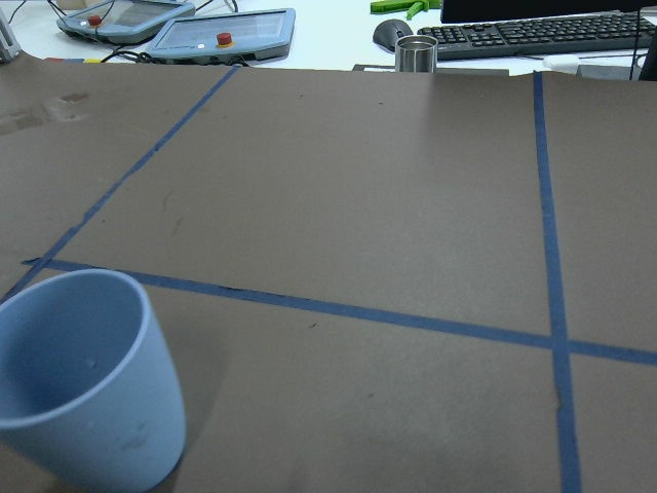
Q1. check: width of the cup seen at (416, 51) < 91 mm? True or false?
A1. True.

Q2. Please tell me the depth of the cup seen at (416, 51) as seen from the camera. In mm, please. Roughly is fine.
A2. 629

